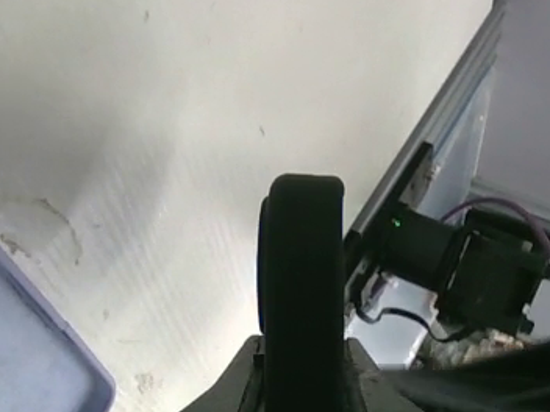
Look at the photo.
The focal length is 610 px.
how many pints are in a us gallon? there are 8 pints in a us gallon.
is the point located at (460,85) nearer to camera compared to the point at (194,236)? no
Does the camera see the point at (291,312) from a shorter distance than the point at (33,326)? yes
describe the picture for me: it's a wrist-camera view looking past a dark gripper at a worn, off-white surface, with a metal edge and some black hardware on the right.
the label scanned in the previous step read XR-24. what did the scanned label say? it said XR-24
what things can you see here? a black gripper, a scuffed whitish surface, part of a pale bluish tray-like object, a metal rail, and a black device with cables.
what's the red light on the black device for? the light is actually green, and its purpose isn't clear
